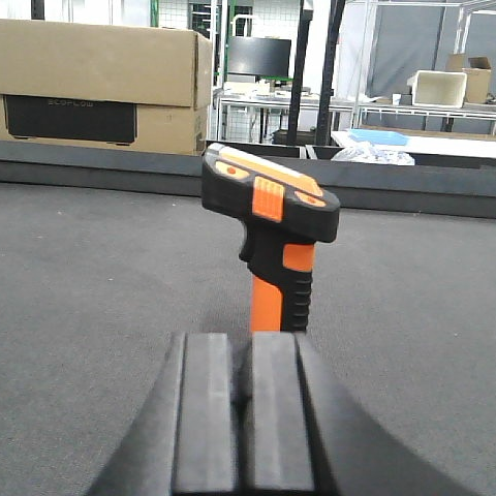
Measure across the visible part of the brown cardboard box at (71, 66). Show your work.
Physical size ≈ 21.1 cm
Edges: (66, 143), (74, 24)
Size in the image = √((74 - 66)² + (143 - 24)²) = 119 px
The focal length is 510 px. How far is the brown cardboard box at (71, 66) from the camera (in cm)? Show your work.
Depth = focal length × physical size / size in the image = 510 × 21.1 / 119 = 90.4 cm
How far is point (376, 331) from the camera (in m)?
0.493
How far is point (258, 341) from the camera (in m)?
0.111
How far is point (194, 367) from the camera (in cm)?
10.1
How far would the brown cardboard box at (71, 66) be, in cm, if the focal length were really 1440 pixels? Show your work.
Depth = focal length × physical size / size in the image = 1440 × 21.1 / 119 = 255.3 cm
